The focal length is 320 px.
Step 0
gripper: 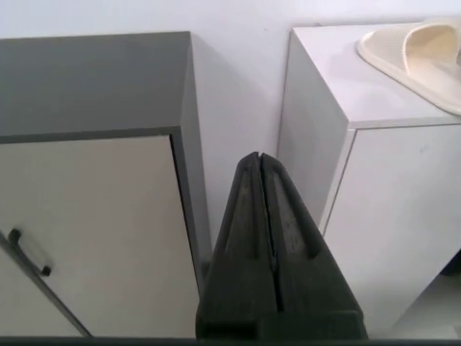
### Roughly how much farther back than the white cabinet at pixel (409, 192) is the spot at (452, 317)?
Around 37.6 cm.

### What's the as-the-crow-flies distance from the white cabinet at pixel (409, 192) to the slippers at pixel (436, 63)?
Around 18.2 cm.

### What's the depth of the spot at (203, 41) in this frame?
Around 49.1 cm.

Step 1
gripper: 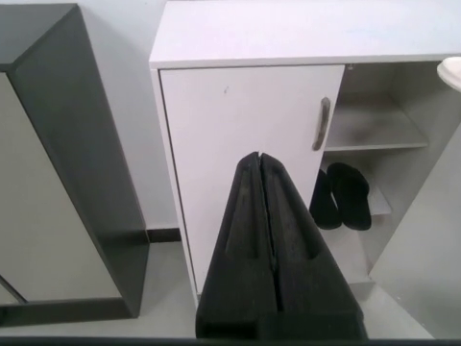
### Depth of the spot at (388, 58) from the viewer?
Around 39.8 cm.

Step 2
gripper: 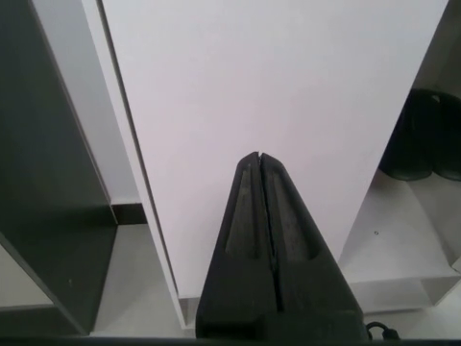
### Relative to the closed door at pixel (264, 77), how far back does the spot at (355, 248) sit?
Around 28.2 cm.

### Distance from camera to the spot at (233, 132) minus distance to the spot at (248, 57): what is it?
Around 4.4 cm.

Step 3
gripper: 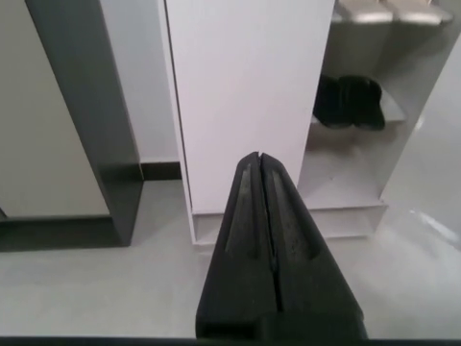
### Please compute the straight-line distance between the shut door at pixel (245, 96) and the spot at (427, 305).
Around 61.8 cm.

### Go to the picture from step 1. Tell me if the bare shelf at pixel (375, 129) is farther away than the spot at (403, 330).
No.

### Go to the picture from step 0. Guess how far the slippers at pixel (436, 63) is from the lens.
Around 40.2 cm.

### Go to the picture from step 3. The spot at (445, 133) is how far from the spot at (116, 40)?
Around 68.8 cm.

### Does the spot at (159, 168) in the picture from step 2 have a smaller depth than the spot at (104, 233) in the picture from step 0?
Yes.

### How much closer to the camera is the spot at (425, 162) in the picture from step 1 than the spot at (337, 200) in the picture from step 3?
15.7 cm.

